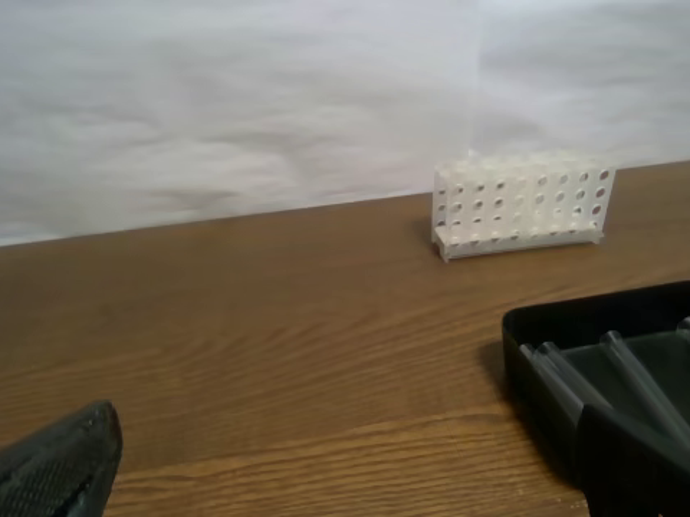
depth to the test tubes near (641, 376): 0.331 metres.
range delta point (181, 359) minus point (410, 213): -0.223 metres.
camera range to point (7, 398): 0.354 metres.
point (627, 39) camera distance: 0.599 metres.
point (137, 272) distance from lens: 0.514 metres.
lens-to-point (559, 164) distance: 0.474 metres.
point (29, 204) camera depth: 0.580 metres.
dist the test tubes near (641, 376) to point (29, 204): 0.676 metres.
